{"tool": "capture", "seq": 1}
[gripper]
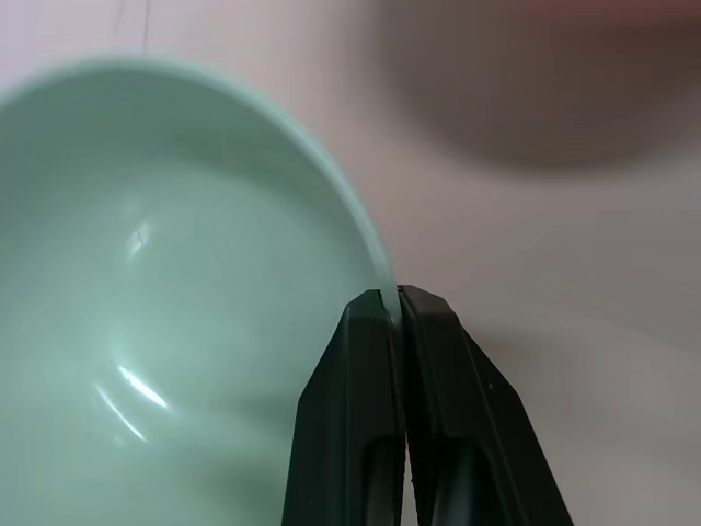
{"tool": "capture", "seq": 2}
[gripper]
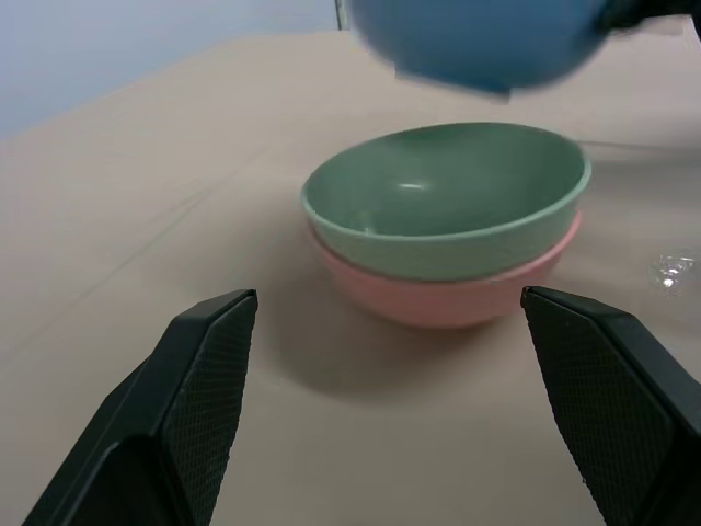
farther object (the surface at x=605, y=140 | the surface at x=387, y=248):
The surface at x=605, y=140
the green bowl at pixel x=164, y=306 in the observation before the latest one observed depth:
0.13 m
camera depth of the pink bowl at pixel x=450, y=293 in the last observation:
0.18 m
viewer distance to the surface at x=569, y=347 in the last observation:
0.08 m
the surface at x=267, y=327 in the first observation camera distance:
0.12 m
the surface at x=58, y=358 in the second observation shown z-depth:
0.26 m
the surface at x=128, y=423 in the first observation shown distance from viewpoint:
0.14 m
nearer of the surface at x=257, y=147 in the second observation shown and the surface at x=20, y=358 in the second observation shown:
The surface at x=20, y=358 in the second observation shown
